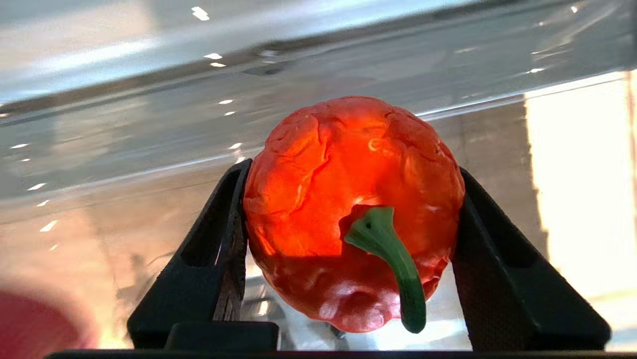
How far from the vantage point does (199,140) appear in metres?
0.233

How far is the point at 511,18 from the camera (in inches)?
8.44

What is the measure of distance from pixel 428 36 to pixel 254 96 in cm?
12.7

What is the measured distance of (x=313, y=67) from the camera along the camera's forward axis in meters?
0.224

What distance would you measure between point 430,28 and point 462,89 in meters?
0.047

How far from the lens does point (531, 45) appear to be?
0.216 m

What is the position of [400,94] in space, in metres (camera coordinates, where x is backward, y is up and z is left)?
(-0.228, 0.061, -0.057)

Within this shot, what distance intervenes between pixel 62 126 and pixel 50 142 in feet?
0.051

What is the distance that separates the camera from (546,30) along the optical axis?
214 mm

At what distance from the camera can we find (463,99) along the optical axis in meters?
0.229

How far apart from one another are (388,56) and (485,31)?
67mm

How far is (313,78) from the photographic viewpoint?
0.741ft

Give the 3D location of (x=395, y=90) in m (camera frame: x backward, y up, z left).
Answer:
(-0.227, 0.064, -0.053)

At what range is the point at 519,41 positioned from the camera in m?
0.217
